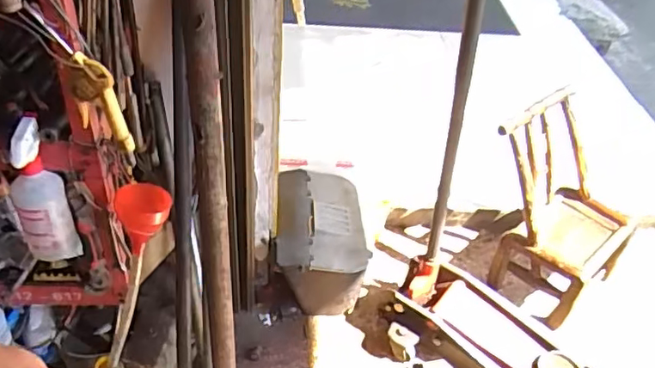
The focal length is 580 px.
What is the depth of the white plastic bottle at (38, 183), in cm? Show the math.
Edge pixels: (20, 117), (65, 260)
Physical size ≈ 21.8 cm
Size in pixels = √((65 − 20)² + (260 − 117)²) = 150 px
Depth = focal length × physical size ÷ size in pixels = 580 × 21.8 ÷ 150 = 84.3 cm
